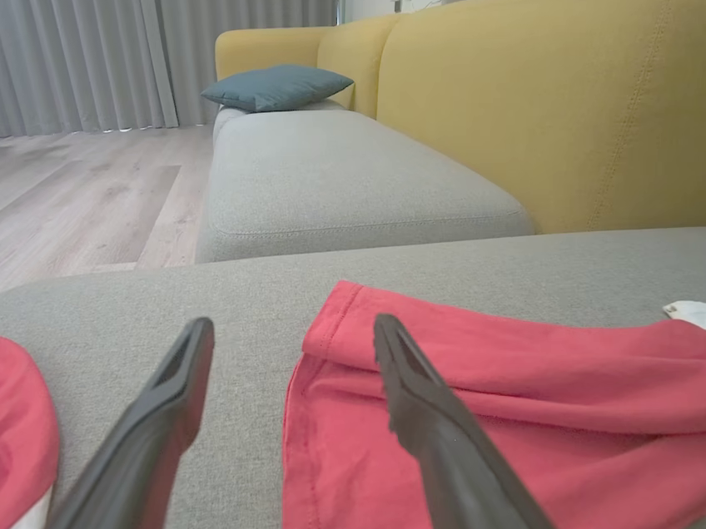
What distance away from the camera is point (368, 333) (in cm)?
26.2

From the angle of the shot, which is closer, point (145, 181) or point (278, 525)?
point (278, 525)

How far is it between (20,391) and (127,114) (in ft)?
12.37

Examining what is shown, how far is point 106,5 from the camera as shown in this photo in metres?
2.95

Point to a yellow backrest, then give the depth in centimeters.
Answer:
[590,101], 66.8 centimeters

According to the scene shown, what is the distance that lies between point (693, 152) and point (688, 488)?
2.030 feet

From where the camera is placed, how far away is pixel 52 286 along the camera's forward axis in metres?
0.39

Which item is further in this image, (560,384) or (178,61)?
(178,61)

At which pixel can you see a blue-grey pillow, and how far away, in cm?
(276,86), 161.7 cm

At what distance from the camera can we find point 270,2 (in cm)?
327.0

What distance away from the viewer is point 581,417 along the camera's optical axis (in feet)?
0.74

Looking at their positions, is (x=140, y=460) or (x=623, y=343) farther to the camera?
(x=623, y=343)

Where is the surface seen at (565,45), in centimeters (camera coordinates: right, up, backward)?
(33.4, 34.8, -71.3)

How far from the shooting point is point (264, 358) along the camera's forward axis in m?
0.28

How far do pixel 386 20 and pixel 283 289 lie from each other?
1.62 m

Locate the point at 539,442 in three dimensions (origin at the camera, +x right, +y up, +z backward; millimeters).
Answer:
(101, -97, -230)

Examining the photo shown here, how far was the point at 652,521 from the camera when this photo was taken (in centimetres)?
19.0

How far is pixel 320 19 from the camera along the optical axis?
11.225 feet

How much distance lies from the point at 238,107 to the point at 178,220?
20.99 inches
